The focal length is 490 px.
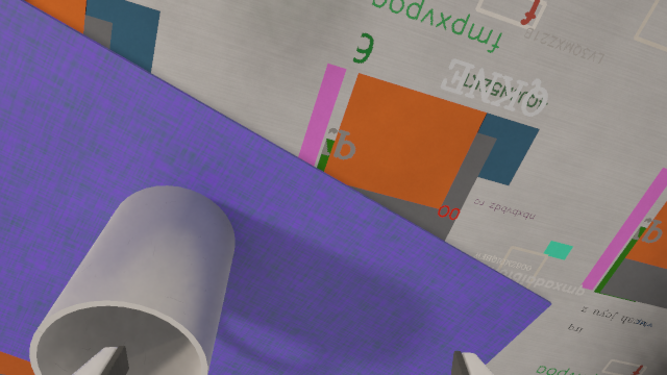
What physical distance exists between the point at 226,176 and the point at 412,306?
6.64 inches

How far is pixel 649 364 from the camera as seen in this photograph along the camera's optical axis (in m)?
0.41

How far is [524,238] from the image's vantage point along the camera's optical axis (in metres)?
0.34

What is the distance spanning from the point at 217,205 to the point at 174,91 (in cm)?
7.7

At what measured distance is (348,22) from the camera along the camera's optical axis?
26.7 centimetres

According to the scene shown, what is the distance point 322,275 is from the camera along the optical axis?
345mm

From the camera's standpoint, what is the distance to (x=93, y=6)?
25.6 centimetres

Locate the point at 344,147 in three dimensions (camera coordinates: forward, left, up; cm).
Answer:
(30.2, -0.7, 2.5)

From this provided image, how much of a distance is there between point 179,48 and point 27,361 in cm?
27.8

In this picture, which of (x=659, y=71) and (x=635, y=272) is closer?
(x=659, y=71)

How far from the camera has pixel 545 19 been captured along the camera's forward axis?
0.27m

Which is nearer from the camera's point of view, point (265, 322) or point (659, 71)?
point (659, 71)

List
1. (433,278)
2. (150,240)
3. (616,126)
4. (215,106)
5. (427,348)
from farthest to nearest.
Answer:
(427,348) → (433,278) → (616,126) → (215,106) → (150,240)

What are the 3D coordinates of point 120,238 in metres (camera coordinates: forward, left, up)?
(0.255, 0.112, -0.027)

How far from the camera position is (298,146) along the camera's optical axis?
0.30 meters

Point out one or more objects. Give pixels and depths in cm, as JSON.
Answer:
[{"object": "mug", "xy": [149, 272], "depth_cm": 23.2}]

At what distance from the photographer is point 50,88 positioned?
0.893 feet

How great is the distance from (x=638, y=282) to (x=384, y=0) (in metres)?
0.29
